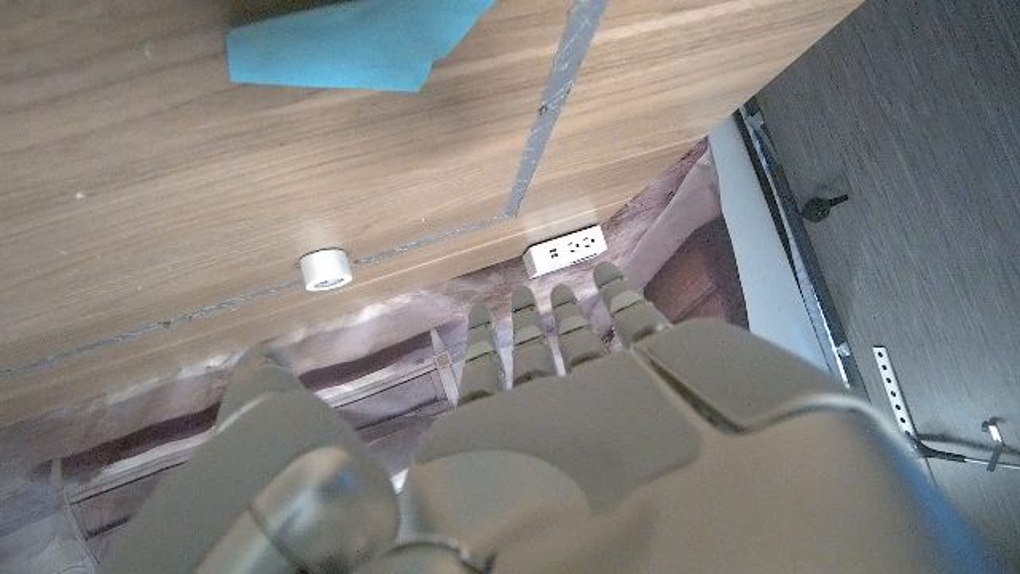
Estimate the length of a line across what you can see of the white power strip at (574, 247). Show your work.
True span ≈ 14.4 cm
Endpoints: (526, 264), (603, 238)
Span in pixels = sqrt((603 - 526)^2 + (264 - 238)^2) = 81 px
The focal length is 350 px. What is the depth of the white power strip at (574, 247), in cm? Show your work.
Distance from the camera = focal length * true span / span in pixels = 350 * 14.4 / 81 = 62.2 cm
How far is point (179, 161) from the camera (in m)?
0.162
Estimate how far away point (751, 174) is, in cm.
153.5
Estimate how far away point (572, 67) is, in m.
0.191
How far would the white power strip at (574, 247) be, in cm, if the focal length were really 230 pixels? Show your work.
Distance from the camera = focal length * true span / span in pixels = 230 * 14.4 / 81 = 40.9 cm
